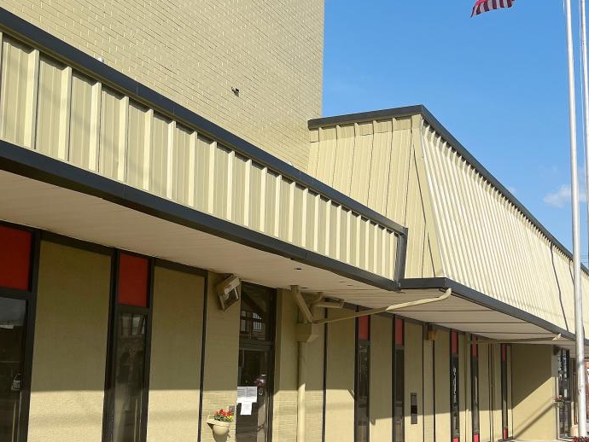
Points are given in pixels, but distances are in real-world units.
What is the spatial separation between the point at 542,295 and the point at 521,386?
7.40m

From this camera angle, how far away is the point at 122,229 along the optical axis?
25.7ft

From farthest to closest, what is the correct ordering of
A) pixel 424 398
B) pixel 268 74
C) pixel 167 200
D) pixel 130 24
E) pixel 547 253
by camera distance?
pixel 547 253 → pixel 424 398 → pixel 268 74 → pixel 130 24 → pixel 167 200

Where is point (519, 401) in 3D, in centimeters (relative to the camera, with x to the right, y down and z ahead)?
(813, 652, 2677)

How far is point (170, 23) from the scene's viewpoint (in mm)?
10828

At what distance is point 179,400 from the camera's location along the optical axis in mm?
9806

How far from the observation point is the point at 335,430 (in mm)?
13880

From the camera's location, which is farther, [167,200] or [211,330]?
[211,330]

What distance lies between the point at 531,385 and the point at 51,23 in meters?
22.7

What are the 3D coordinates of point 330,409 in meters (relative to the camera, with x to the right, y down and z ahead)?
(0.67, 3.48, 13.71)

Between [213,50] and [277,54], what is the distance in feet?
7.71

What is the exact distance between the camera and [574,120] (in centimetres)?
2047

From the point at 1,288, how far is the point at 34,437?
1575 mm

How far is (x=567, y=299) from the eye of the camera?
989 inches

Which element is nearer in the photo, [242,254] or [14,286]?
[14,286]

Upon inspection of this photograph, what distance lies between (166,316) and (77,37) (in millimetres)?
3549

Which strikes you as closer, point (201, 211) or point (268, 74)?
point (201, 211)

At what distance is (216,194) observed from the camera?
314 inches

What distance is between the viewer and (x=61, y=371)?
8019mm

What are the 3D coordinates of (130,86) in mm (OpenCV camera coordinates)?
(-1453, -1181, 6816)

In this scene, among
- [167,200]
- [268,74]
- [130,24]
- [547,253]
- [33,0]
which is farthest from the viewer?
[547,253]

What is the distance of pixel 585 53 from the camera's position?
70.2 ft

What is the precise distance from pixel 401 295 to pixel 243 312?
3594 mm
